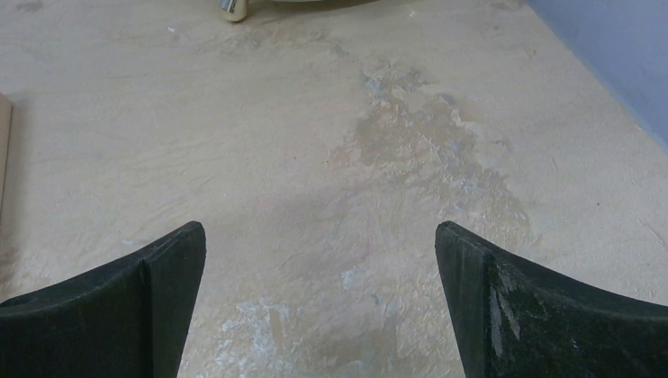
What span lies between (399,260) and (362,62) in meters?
0.153

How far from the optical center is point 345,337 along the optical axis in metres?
0.192

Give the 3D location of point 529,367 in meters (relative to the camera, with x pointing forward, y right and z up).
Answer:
(0.084, 0.042, -0.038)

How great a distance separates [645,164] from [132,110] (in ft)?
1.102

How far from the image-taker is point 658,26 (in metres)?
0.263

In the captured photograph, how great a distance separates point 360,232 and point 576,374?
0.154 metres

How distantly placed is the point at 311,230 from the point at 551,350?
0.509 ft

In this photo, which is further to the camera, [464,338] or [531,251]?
[531,251]

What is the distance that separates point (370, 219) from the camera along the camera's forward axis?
0.224 metres

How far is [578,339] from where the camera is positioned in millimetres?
68

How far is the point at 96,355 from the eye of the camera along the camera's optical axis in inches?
3.04

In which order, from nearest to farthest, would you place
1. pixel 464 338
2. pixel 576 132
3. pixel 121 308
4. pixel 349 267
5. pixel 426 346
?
pixel 121 308, pixel 464 338, pixel 426 346, pixel 349 267, pixel 576 132

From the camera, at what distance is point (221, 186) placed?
0.771ft

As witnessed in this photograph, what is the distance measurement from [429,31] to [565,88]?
4.19 inches

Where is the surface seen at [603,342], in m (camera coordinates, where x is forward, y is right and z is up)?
(0.062, 0.042, -0.024)

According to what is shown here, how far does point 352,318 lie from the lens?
0.643ft

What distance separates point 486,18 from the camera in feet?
1.033

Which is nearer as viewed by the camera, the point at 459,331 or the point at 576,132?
the point at 459,331

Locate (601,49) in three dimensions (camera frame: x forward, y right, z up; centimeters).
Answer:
(30.0, 20.4, 10.6)

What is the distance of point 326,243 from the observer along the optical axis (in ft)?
0.710

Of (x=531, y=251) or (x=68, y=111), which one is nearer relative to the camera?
(x=531, y=251)

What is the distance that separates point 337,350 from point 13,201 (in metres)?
0.213

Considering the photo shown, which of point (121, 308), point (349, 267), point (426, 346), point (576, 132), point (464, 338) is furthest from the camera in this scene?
point (576, 132)
